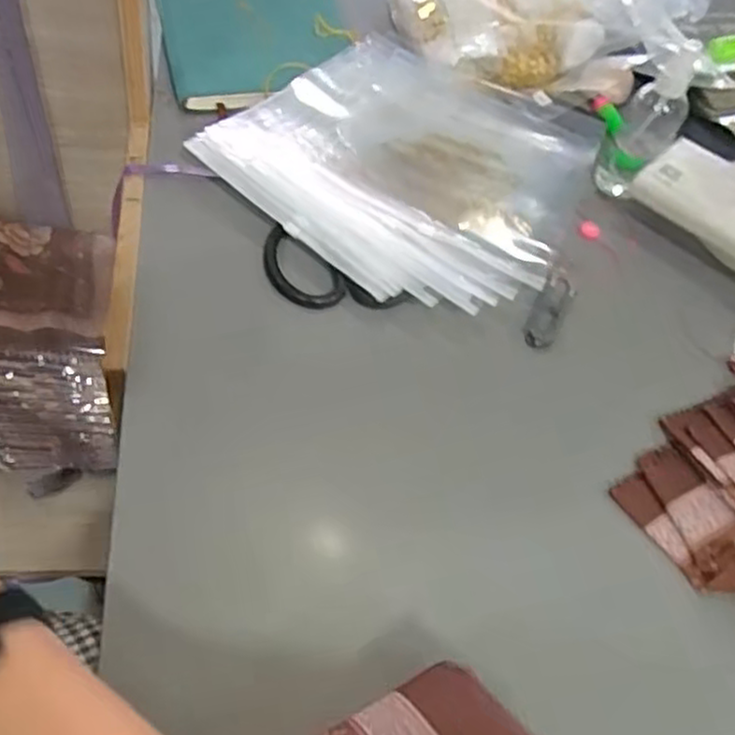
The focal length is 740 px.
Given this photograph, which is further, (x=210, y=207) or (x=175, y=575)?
(x=210, y=207)

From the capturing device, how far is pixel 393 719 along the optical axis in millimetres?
353

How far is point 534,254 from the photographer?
0.59m

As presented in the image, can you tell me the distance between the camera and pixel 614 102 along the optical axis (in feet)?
2.35

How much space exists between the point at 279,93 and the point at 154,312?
0.25 meters

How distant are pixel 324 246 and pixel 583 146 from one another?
0.26 meters

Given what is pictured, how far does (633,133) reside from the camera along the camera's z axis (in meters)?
0.64

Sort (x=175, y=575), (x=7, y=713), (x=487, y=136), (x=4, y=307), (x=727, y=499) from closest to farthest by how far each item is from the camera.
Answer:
(x=7, y=713)
(x=175, y=575)
(x=727, y=499)
(x=487, y=136)
(x=4, y=307)

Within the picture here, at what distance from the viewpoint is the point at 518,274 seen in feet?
1.88

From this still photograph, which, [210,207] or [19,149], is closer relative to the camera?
[210,207]

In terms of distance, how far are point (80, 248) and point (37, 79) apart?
195 millimetres

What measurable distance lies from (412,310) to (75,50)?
0.39 meters

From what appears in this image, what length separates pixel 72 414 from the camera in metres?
0.77

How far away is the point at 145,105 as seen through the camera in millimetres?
614

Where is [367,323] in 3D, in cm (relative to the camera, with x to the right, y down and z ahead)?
(-0.3, -3.5, 55.4)

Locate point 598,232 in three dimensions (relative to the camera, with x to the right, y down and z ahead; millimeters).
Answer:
(184, -112, 626)

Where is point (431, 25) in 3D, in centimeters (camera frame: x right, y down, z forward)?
(5.9, -33.2, 71.1)

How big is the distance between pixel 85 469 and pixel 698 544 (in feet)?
2.21

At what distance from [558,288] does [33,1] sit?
50.9cm

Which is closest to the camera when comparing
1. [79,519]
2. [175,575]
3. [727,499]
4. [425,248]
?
[175,575]

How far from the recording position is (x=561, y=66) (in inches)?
29.27

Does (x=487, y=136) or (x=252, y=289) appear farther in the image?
(x=487, y=136)

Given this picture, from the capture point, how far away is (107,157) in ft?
2.38
